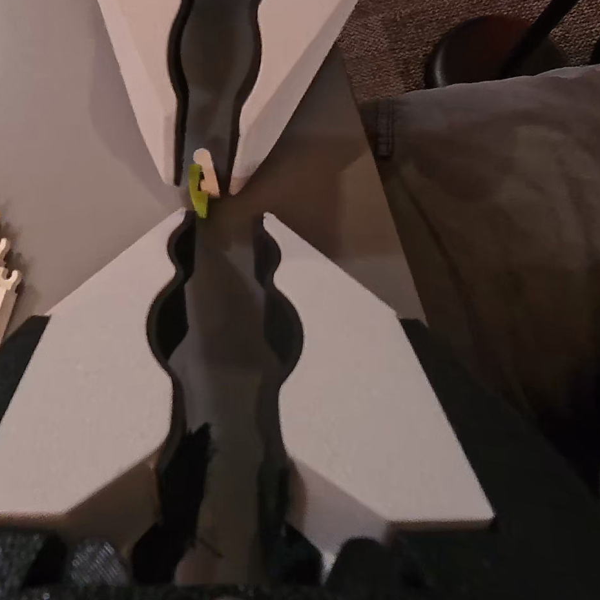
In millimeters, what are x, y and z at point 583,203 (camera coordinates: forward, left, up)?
(260, -127, 46)

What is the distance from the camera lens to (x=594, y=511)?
2.84 inches

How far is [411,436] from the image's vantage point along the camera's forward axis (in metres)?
0.08

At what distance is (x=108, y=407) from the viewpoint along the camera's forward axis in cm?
7.5

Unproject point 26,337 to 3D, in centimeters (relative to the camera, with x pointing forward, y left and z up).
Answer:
(8.5, 4.8, -0.6)

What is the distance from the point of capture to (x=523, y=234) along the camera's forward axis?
0.852 ft

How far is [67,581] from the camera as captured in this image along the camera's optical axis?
6.1 cm

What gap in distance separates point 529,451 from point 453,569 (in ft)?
0.07

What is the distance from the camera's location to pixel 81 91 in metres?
0.15

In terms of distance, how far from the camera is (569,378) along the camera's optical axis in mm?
288

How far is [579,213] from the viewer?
0.26 m

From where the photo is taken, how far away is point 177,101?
124 millimetres

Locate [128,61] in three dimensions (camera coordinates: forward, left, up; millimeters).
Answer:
(120, 43, 59)
